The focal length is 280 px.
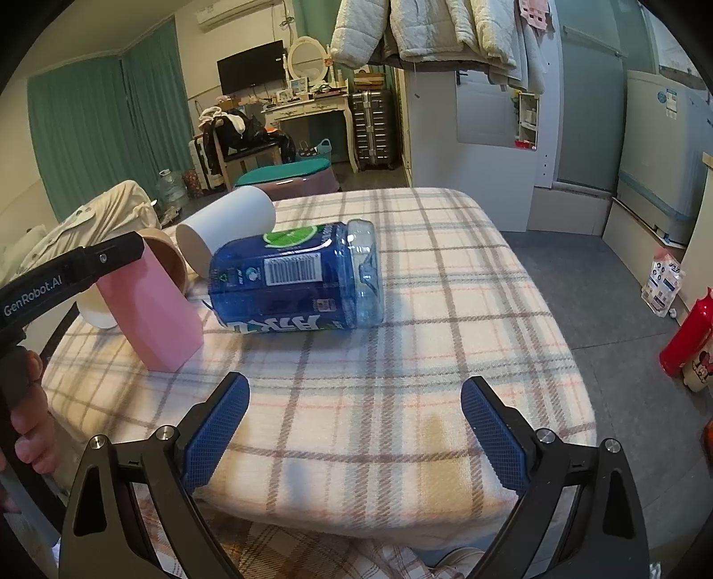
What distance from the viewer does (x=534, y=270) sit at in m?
0.997

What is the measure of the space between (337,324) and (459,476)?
11.1 centimetres

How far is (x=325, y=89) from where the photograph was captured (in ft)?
5.800

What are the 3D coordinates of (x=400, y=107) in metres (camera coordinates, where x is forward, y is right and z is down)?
(1.776, 0.350, -1.524)

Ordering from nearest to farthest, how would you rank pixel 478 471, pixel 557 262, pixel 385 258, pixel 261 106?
pixel 478 471
pixel 385 258
pixel 557 262
pixel 261 106

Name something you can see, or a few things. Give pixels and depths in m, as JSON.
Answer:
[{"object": "blue plastic bottle", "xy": [299, 281], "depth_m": 0.152}]

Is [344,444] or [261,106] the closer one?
[344,444]

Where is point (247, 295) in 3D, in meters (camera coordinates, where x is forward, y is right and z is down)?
(0.158, -0.066, -0.003)

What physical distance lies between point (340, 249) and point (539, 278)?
3.664 ft

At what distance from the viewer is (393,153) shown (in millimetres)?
2111

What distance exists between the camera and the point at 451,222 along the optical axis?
0.954 feet

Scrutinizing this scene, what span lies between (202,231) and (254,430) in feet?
0.599

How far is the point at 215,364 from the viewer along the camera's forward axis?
0.587 feet

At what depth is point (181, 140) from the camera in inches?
94.31

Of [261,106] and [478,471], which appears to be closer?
[478,471]

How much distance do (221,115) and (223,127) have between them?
107mm

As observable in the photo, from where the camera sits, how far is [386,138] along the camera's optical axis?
77.86 inches

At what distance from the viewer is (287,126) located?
2095 mm
